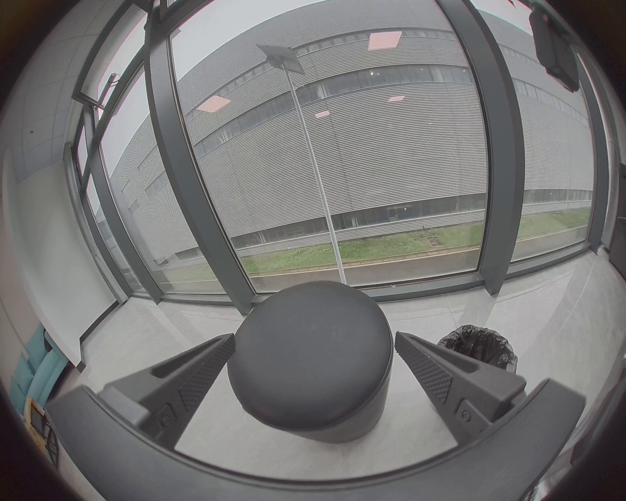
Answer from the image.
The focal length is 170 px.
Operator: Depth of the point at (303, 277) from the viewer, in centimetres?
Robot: 93.5
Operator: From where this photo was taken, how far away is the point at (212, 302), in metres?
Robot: 1.143
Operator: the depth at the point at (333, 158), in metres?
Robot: 0.622
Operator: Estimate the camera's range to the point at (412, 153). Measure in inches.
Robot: 21.5
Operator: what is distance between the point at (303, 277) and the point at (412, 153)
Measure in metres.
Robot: 0.786
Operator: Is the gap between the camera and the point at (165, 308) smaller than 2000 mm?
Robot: yes
